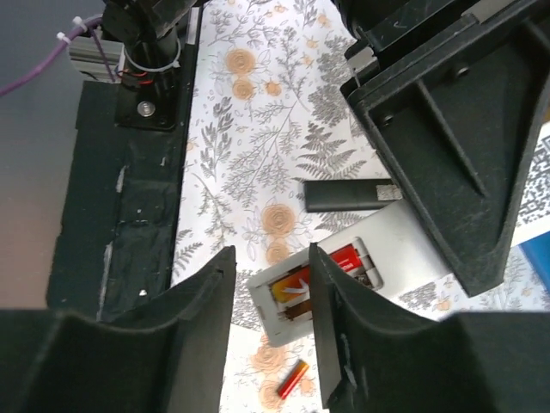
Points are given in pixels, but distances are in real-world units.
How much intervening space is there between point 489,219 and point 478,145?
2.7 cm

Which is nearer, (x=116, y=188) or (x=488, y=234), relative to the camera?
(x=488, y=234)

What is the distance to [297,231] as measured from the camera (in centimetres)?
39.9

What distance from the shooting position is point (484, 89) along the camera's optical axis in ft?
0.397

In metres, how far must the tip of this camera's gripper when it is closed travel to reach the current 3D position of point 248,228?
0.243

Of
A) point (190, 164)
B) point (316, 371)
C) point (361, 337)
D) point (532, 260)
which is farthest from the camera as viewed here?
point (532, 260)

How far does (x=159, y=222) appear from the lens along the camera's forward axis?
1.244ft

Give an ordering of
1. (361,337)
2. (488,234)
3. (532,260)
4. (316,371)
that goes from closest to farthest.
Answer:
(361,337) < (488,234) < (316,371) < (532,260)

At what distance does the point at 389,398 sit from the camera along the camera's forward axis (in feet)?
0.176

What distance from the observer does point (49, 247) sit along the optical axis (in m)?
0.353

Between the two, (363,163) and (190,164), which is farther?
(363,163)

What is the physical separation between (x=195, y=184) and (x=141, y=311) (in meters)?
0.325

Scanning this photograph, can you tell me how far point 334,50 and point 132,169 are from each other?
0.314 metres

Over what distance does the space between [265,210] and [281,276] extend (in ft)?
0.802

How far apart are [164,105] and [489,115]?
366mm

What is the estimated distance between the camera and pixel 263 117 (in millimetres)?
427

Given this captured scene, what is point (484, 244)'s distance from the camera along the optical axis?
0.389 ft

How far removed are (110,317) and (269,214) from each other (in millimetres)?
202

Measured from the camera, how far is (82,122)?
38.9cm

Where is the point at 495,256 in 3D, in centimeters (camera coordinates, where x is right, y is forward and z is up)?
(7.7, 11.7, -1.6)

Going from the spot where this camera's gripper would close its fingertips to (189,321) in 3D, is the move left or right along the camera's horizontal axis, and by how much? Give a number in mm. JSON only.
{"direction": "left", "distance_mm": 16}

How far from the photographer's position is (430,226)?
124 millimetres

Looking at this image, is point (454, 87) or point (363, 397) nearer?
point (363, 397)

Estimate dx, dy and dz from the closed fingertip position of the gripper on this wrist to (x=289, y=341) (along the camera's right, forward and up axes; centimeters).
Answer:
(0.8, 0.3, -4.0)

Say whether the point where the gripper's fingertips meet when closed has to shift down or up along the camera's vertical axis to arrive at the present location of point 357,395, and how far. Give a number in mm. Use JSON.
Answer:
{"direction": "down", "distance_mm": 18}

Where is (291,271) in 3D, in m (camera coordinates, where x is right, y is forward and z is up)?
(0.008, 0.155, -0.028)

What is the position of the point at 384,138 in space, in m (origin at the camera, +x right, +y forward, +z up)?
(0.043, 0.132, 0.028)
